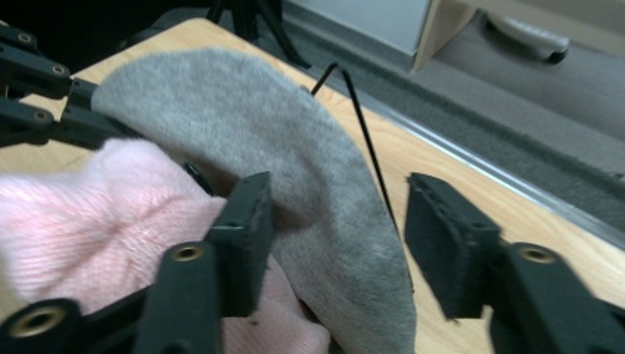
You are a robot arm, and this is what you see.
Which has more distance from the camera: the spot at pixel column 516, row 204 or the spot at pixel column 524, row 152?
The spot at pixel column 524, row 152
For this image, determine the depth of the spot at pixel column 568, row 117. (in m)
About 1.23 m
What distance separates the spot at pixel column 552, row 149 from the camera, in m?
About 1.13 m
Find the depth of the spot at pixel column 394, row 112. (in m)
About 1.24 m
